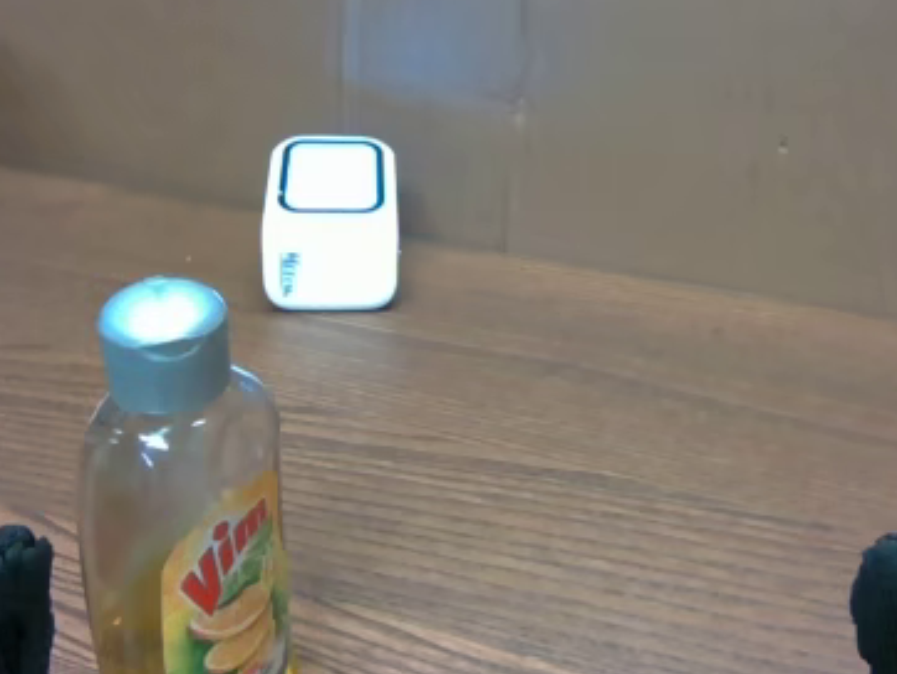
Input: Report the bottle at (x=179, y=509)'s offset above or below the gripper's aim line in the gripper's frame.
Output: 7.3 centimeters down
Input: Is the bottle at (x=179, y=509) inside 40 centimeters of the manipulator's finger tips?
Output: Yes
